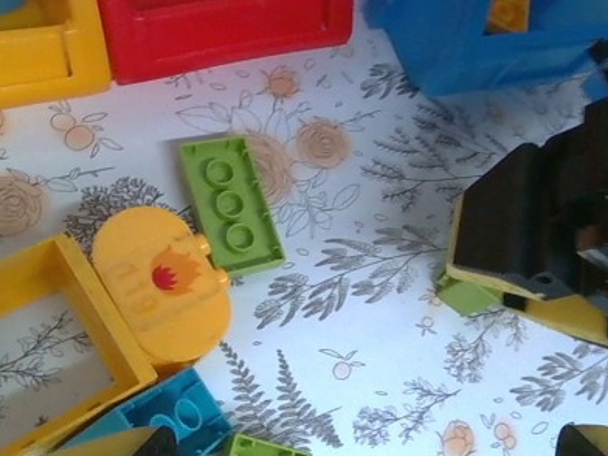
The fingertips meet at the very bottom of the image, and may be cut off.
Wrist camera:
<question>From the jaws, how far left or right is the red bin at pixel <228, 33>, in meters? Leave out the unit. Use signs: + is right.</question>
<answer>-0.059</answer>
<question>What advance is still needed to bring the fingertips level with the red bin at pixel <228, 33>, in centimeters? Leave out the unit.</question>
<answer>21.2</answer>
